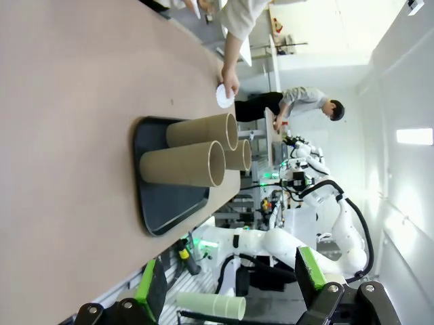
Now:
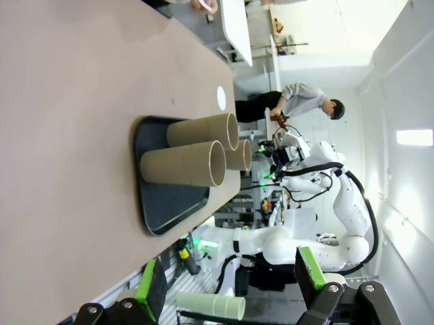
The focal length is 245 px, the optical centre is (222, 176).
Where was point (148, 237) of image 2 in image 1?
[148, 237]
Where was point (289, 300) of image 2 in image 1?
[289, 300]
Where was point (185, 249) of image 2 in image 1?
[185, 249]
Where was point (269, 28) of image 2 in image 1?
[268, 28]
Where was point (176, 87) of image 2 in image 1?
[175, 87]
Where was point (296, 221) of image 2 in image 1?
[296, 220]
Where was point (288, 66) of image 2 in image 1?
[288, 66]
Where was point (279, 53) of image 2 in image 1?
[278, 53]
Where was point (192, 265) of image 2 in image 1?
[193, 265]
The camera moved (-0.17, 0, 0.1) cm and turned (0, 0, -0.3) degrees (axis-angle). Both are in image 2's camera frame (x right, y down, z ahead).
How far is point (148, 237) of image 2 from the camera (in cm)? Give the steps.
In image 1: (148, 237)
Lens distortion: small
Corrected for the turn = (148, 237) rotated by (0, 0, 0.3) degrees = (148, 237)
Parallax in x = 148 - 148 = 0 px, too small to triangulate
Depth by eye ≈ 51.8 cm
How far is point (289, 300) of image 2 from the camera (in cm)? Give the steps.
In image 1: (289, 300)
Lens distortion: too large to triangulate
Depth by eye ≈ 417.3 cm
